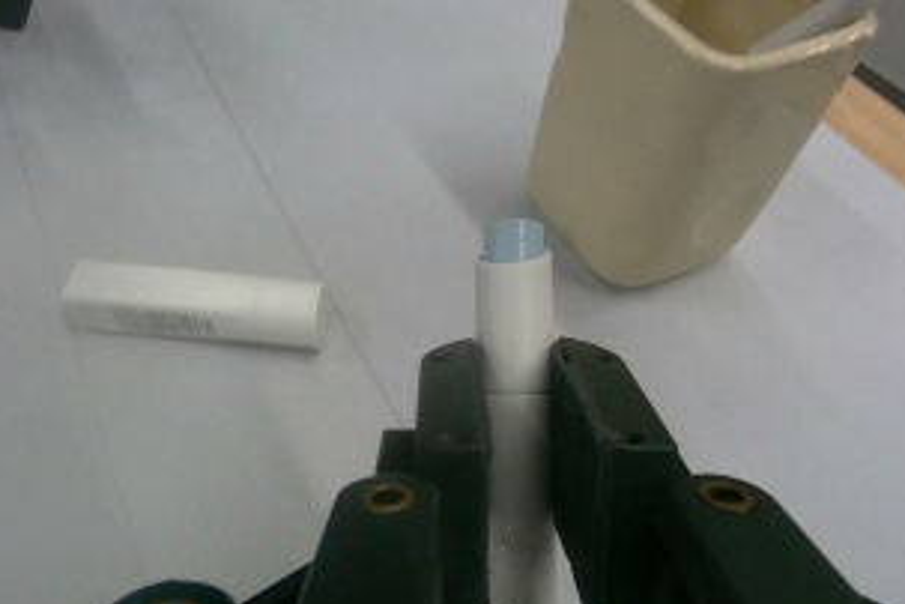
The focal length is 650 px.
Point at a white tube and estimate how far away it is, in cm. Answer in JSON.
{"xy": [123, 297], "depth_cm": 22.1}
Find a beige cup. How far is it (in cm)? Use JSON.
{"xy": [682, 115], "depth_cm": 19.8}
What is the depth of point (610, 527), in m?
0.076
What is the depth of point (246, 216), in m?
0.278
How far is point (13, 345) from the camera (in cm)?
22.9
